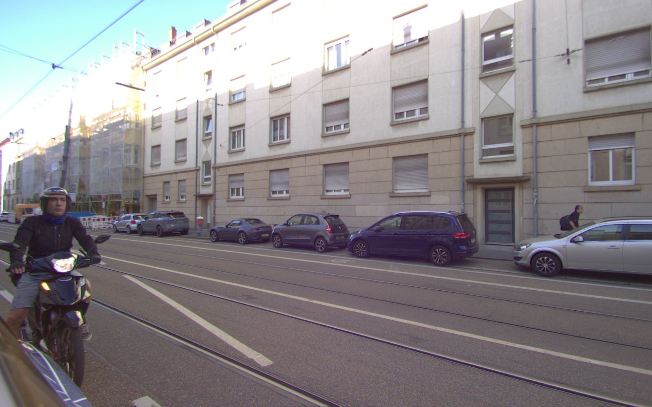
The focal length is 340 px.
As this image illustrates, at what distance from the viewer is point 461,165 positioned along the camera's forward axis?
543 inches

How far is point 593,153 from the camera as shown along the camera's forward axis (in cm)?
1153

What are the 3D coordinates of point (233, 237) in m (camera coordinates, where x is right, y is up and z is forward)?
(-4.34, -1.71, 16.77)

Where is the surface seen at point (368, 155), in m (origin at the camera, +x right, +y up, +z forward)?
(2.33, 2.20, 16.42)

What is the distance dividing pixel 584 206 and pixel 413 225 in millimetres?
5835

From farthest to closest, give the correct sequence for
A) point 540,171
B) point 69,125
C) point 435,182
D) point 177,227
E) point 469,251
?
point 69,125
point 177,227
point 435,182
point 540,171
point 469,251

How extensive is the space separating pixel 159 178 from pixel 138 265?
871 inches

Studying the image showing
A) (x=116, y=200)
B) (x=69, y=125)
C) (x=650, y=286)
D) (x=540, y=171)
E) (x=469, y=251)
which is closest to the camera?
(x=650, y=286)

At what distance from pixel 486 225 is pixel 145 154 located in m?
29.3

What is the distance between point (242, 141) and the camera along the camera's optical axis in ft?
75.1

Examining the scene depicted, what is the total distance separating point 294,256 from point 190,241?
31.8 feet

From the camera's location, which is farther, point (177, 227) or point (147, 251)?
point (177, 227)

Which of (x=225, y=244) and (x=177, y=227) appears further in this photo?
(x=177, y=227)

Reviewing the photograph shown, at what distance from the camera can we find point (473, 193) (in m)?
13.5

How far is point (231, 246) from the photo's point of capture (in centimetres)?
1641

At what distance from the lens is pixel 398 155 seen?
15490 millimetres

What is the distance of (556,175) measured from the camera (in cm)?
1179

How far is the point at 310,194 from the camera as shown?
18653 millimetres

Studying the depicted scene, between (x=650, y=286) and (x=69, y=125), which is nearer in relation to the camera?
(x=650, y=286)

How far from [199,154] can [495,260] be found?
70.9 feet

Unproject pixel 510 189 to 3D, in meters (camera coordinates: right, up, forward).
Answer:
(7.33, 0.50, 13.09)

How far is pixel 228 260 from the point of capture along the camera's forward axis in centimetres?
1048

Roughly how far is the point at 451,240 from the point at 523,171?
479cm
